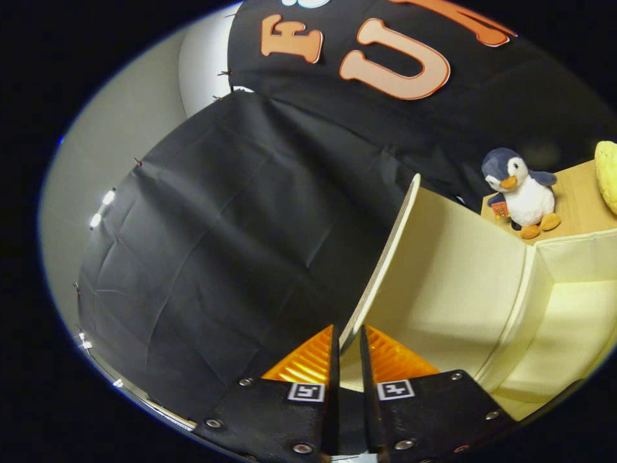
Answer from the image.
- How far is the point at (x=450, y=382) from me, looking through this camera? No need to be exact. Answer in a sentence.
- The point at (x=450, y=382) has a depth from the camera of 0.05 metres.
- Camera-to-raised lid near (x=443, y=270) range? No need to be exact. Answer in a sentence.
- From the look of it, the raised lid near (x=443, y=270) is 0.16 metres from the camera.
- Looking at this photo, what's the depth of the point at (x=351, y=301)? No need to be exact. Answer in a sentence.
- The distance between the lens and the point at (x=351, y=301) is 0.64 metres.
